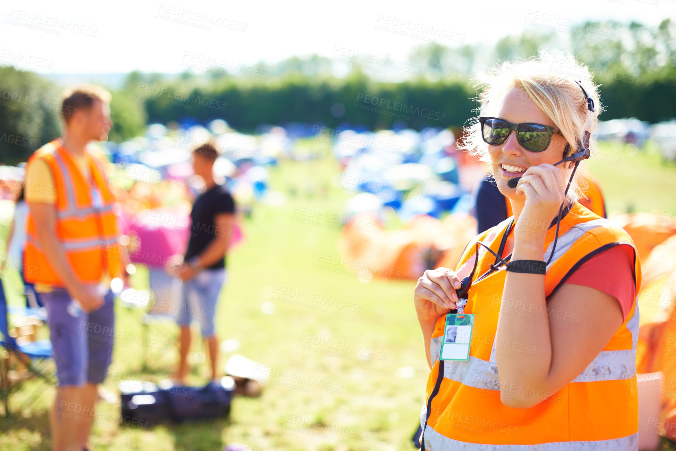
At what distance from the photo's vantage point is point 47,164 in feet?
10.0

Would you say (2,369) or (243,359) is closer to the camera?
(2,369)

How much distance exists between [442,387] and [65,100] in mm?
3169

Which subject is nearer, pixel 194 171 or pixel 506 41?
pixel 194 171

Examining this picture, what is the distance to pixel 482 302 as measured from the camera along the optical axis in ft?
4.82

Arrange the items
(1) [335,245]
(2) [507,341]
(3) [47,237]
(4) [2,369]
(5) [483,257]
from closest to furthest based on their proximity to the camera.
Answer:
1. (2) [507,341]
2. (5) [483,257]
3. (3) [47,237]
4. (4) [2,369]
5. (1) [335,245]

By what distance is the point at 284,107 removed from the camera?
54.9m

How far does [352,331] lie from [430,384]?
499 centimetres

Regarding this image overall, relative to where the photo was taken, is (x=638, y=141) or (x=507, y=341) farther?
(x=638, y=141)

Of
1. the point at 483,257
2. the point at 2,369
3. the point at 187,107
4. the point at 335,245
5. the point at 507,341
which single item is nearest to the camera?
the point at 507,341

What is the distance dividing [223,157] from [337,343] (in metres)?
20.2

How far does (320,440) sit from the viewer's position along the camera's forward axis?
12.7ft

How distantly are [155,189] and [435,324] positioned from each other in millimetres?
14924

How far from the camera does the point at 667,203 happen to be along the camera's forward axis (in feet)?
53.4

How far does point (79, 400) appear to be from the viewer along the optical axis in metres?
3.11

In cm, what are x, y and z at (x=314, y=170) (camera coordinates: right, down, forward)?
(-147, -339, 2953)

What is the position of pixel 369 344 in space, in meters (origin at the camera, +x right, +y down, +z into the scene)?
(0.40, 1.51, 6.05)

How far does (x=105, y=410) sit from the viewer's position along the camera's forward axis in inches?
167

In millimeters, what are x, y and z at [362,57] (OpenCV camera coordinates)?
(523, -3505, 10031)

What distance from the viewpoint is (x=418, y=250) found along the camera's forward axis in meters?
10.0

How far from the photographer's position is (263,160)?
28656mm

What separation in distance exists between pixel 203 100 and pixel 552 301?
55.7 meters

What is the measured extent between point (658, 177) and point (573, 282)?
2265 centimetres
